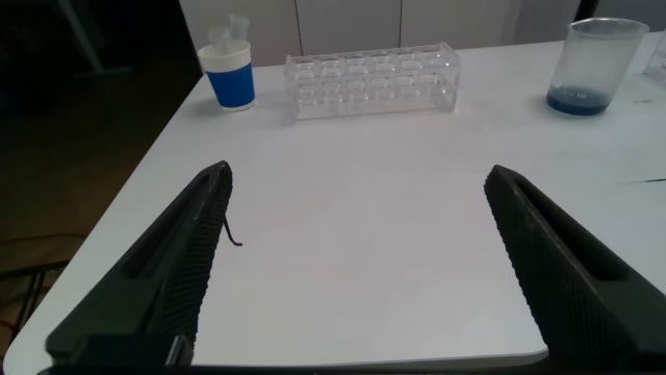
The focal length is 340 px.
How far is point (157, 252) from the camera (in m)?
0.081
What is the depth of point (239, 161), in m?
0.429
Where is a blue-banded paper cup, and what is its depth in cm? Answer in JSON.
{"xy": [227, 68], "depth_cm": 48.7}
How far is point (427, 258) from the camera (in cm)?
29.2
